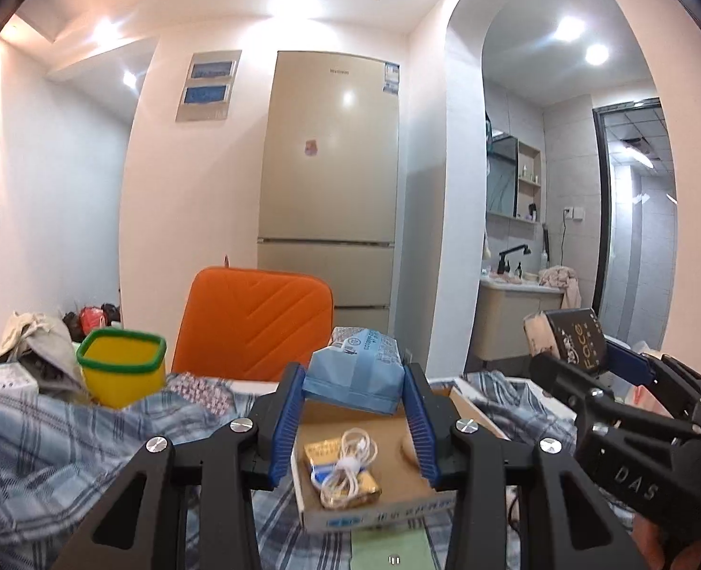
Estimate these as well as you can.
The surface at x=388, y=293 and the surface at x=117, y=337: distance? Use a full sentence. -> From the surface at x=388, y=293 to the surface at x=117, y=337 it is 95.7 cm.
Report the depth value at the surface at x=337, y=421. Use a full sentence. -> The surface at x=337, y=421 lies at roughly 36.7 cm from the camera.
Tell me the distance from the viewpoint to the surface at x=277, y=374. Use a full sentence. -> The surface at x=277, y=374 is at a depth of 52.4 cm.
The surface at x=139, y=111 and the surface at x=159, y=352: which one is nearer to the camera? Use a full sentence. -> The surface at x=139, y=111 and the surface at x=159, y=352 differ in depth, and the closer of them is the surface at x=159, y=352.
Along the viewing direction, how far away is the surface at x=281, y=326? Use a full sentence. -> From the look of it, the surface at x=281, y=326 is 53.6 cm from the camera.
Checking: how far is the surface at x=388, y=293 from my camera right now? Use a full sentence. -> The surface at x=388, y=293 has a depth from the camera of 115.1 cm.
